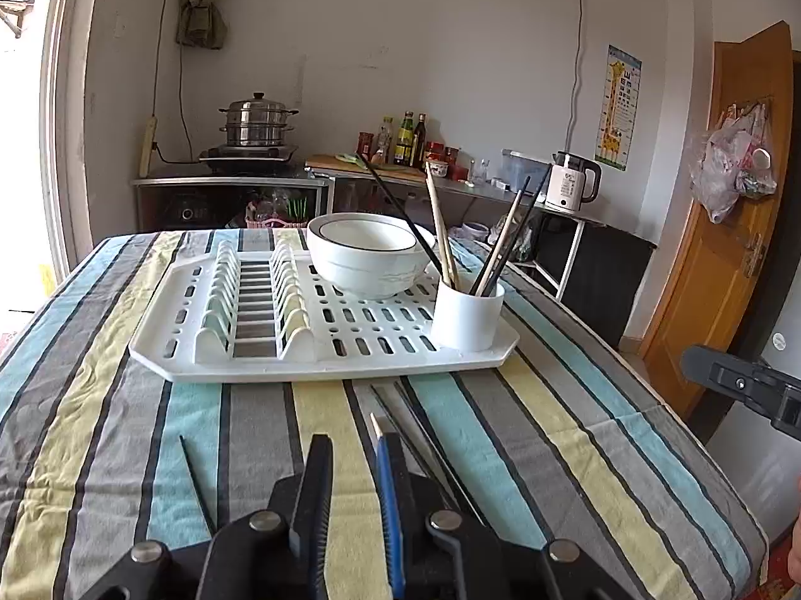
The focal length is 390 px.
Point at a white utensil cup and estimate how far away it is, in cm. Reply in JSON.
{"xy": [465, 322], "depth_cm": 36.3}
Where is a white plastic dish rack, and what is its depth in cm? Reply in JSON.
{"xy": [226, 313], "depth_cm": 37.6}
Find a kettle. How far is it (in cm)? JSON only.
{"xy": [570, 168], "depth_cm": 121.1}
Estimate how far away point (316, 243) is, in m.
0.422
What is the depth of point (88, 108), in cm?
80.6
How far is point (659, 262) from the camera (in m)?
1.610
